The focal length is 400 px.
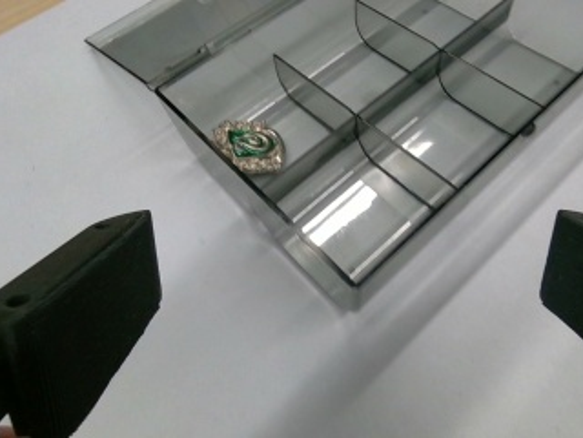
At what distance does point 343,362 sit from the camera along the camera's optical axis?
0.495 ft

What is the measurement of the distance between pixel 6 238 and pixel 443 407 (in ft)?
0.70

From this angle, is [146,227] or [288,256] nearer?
[146,227]

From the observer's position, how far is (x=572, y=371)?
0.448ft

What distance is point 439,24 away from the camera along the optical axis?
22.9 cm

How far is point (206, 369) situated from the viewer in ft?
0.52

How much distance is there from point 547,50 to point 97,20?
0.29 meters

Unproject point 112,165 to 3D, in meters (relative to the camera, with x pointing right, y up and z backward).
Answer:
(-0.094, 0.028, -0.216)

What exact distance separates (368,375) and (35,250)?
0.17 metres

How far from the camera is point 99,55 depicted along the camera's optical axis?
0.26 metres

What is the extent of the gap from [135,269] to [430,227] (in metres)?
0.09

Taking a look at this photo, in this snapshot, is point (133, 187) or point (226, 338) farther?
point (133, 187)

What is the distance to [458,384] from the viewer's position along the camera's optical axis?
141 mm

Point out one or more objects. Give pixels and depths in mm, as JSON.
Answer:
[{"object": "small heart-shaped brooch", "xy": [250, 146], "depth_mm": 205}, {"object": "compartment box", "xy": [409, 174], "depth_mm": 171}]

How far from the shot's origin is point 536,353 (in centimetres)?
14.1

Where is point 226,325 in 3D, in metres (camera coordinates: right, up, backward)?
(-0.026, -0.044, -0.165)

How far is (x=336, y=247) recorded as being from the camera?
0.565 ft

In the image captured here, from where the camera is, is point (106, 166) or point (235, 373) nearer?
point (235, 373)
